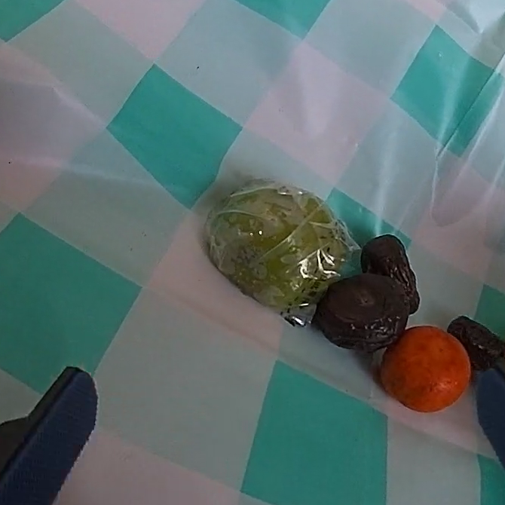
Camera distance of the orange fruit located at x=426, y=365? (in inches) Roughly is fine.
Approx. 7in
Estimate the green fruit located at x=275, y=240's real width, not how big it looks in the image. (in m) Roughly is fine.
Approx. 0.06m
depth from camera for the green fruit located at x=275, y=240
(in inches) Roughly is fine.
Approx. 7in
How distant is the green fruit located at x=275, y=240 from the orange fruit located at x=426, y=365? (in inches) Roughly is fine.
Approx. 3in
